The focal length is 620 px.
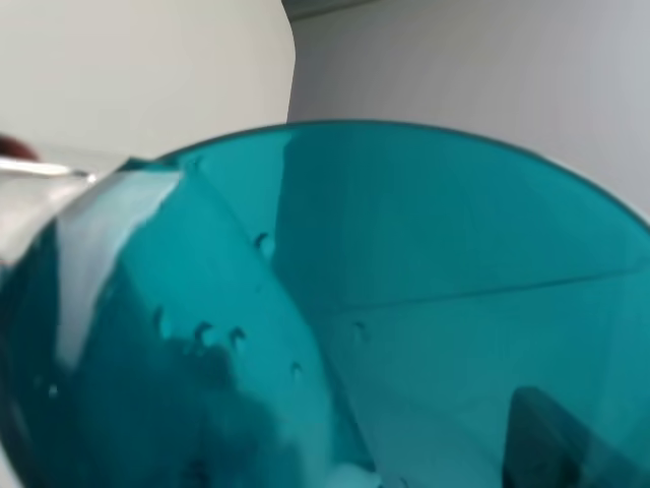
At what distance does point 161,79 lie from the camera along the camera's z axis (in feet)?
1.129

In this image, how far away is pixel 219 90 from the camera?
0.409 m

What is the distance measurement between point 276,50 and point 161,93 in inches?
7.70

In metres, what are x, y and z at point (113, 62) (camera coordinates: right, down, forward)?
(-0.105, -0.089, 0.305)

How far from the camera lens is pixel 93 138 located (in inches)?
11.24

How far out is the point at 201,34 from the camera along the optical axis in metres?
0.392

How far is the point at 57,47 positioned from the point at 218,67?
0.499 ft

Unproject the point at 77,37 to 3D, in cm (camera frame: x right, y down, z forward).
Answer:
(-11.3, -9.4, 28.2)

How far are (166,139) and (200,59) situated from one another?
75 millimetres

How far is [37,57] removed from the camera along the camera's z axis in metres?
0.258

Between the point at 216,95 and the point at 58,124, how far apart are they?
152mm

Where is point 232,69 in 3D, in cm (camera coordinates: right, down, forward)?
(-6.6, -12.1, 42.9)

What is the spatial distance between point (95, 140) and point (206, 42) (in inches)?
5.58

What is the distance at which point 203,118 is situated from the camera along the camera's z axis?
1.261 feet

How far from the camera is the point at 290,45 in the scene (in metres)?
0.549

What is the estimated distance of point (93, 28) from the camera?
0.961 ft

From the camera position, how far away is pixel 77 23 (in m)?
0.283

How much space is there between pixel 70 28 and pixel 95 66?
0.066 ft
